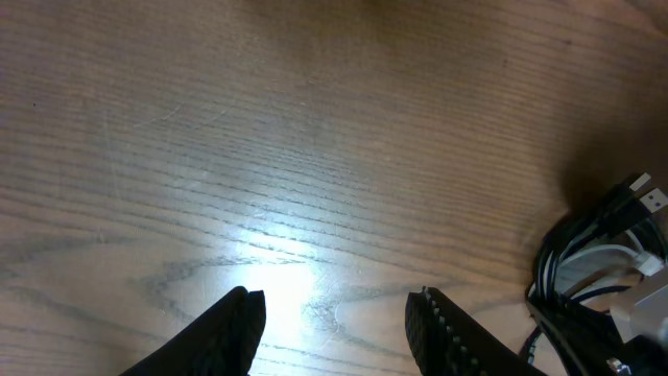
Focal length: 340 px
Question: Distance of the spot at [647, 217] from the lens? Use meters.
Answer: About 0.222 m

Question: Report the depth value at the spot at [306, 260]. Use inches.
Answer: About 8.7 in

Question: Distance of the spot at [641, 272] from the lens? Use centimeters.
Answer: About 25.2 cm

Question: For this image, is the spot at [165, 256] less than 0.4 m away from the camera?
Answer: Yep

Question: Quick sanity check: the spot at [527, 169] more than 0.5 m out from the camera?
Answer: Nope

